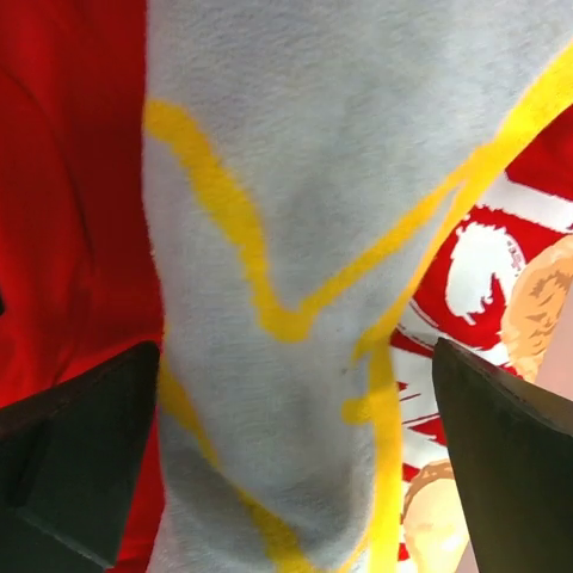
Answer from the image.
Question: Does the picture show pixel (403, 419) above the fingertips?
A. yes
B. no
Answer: B. no

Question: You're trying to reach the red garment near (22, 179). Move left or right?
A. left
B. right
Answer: A. left

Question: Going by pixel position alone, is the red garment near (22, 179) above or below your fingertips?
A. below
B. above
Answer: B. above

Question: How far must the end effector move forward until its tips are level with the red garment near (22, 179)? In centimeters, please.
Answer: 1.3 cm.

